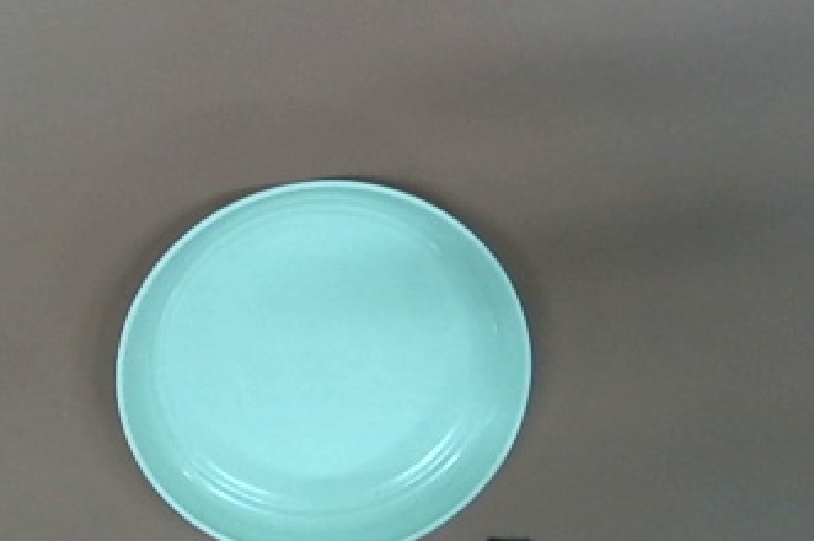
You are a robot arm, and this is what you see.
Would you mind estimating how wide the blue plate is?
Around 199 mm, I'd say.
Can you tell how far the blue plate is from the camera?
Its depth is about 472 mm.
